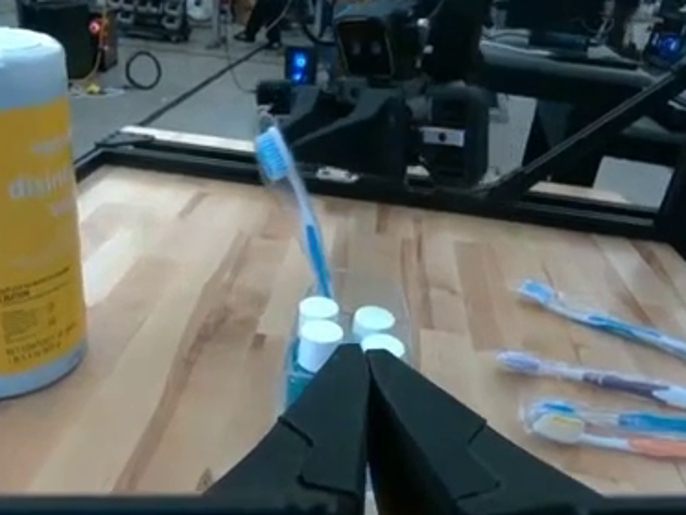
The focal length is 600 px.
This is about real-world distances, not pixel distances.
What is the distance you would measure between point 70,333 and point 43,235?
8.1 cm

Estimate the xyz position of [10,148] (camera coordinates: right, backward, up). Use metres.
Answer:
(-0.181, -0.314, 0.059)

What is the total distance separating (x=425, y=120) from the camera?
401mm

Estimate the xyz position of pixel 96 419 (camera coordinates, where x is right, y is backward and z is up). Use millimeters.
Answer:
(-159, -373, -104)

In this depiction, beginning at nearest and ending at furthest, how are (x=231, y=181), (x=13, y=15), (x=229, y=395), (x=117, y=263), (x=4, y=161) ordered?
(x=4, y=161)
(x=229, y=395)
(x=117, y=263)
(x=231, y=181)
(x=13, y=15)

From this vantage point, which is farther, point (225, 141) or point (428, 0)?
point (225, 141)

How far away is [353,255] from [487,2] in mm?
273

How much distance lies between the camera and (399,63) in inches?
16.63

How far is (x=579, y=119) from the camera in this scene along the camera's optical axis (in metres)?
1.064

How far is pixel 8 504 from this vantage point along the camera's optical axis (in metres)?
0.034

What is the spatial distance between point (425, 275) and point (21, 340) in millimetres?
375

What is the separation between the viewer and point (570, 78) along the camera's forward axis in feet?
3.356

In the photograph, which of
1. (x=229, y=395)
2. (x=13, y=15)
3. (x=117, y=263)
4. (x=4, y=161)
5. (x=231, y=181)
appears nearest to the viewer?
(x=4, y=161)

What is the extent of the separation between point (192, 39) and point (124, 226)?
15.600 ft

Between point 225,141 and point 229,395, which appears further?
point 225,141

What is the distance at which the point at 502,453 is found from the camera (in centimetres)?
6.8

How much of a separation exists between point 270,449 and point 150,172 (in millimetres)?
754

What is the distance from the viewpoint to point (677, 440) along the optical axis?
1.395ft

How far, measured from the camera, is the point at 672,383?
492mm

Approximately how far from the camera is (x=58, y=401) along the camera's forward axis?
0.381 meters

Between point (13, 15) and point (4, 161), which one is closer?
point (4, 161)

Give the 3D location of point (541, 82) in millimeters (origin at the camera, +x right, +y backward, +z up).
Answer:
(334, -1035, 297)

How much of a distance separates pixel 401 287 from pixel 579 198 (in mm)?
353
